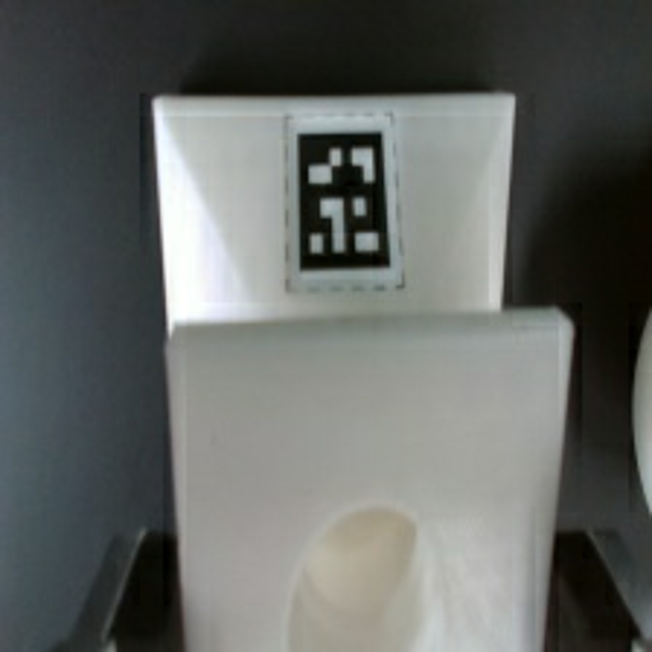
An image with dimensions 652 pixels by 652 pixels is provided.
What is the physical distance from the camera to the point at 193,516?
2.64 inches

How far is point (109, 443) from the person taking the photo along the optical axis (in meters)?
0.133

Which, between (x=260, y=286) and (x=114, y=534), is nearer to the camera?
(x=260, y=286)

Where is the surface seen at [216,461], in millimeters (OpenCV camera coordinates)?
(-16, 11, 66)

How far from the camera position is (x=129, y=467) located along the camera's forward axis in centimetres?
13.4

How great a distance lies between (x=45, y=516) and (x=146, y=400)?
0.121ft

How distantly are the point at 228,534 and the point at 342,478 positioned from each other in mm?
17

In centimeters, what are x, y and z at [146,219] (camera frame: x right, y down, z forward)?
(-4.9, -1.5, 12.4)

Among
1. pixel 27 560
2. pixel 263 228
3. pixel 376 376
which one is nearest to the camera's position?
pixel 376 376

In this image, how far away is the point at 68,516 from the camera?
135 mm

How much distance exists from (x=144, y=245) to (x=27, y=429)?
0.046 meters

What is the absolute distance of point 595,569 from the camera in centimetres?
7.5

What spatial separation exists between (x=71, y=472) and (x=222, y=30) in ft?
0.273

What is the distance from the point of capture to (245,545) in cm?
6.8

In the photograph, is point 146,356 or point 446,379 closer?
point 446,379

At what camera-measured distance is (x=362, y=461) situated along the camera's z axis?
6.6 centimetres

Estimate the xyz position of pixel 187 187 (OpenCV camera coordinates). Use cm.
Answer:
(-2.9, -1.5, 9.2)

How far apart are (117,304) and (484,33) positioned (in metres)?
0.107

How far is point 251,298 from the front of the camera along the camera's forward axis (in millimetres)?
93

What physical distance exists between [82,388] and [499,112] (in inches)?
4.55

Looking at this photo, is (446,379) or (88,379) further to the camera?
(88,379)

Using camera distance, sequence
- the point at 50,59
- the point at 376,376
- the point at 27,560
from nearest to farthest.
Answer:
the point at 376,376 < the point at 50,59 < the point at 27,560

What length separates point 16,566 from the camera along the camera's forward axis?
0.137 meters
